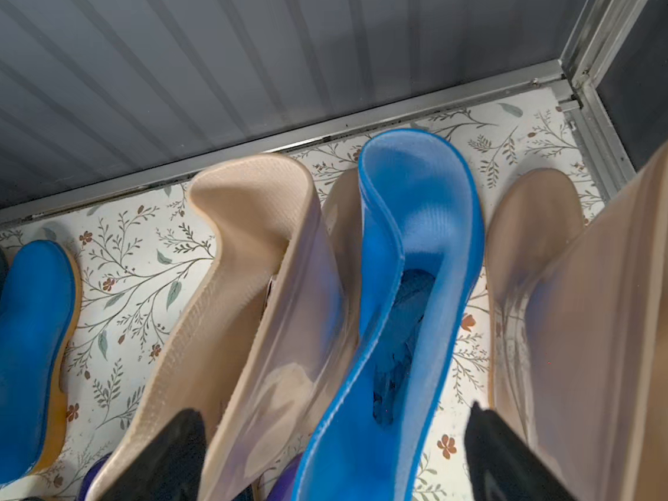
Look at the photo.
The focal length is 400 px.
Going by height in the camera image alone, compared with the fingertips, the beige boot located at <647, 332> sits higher.
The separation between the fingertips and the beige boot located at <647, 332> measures 4 inches.
